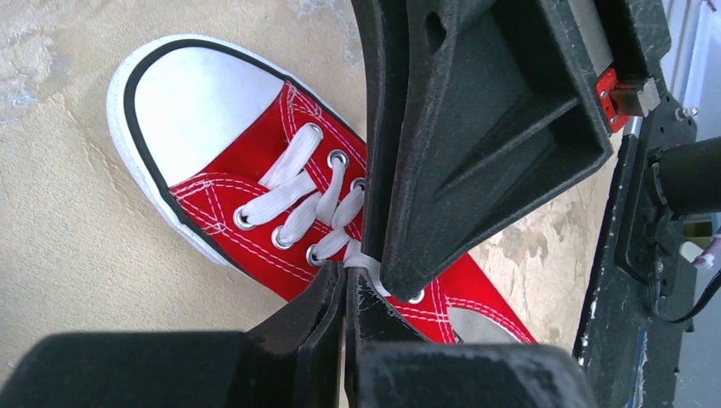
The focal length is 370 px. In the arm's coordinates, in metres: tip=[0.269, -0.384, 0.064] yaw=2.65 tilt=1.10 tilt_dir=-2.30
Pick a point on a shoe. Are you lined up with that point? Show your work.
Shoe: at (241, 152)
Where the gripper would land if it went straight down: (346, 269)
Error right in the picture ≈ -0.043 m
Error up in the picture ≈ 0.045 m
Picture right, in the arm's axes = (cos(yaw), sin(yaw)) = (cos(2.65), sin(2.65)) = (-0.882, 0.472)
Picture up, in the arm's axes = (-sin(yaw), cos(yaw)) = (-0.472, -0.882)
Move = error right × picture right + error up × picture up = -0.043 × (-0.882, 0.472) + 0.045 × (-0.472, -0.882) = (0.017, -0.060) m
Target = tip + move = (0.269, -0.384) + (0.017, -0.060) = (0.286, -0.444) m
Length of the move = √(0.017² + (-0.060)²) = 0.062 m
Lined up (within 0.02 m)? 0.062 ≥ 0.02, so no
